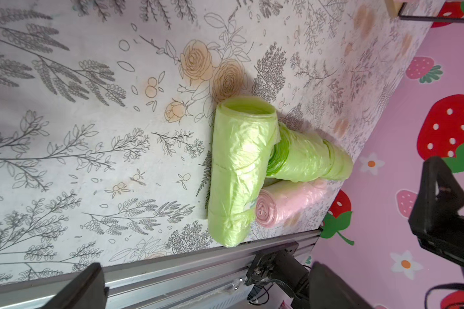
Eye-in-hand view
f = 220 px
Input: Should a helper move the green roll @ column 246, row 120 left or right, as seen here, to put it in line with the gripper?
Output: left
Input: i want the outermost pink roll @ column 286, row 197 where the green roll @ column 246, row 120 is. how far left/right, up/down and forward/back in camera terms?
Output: 7.5cm to the left, 8.5cm up, 12.9cm back
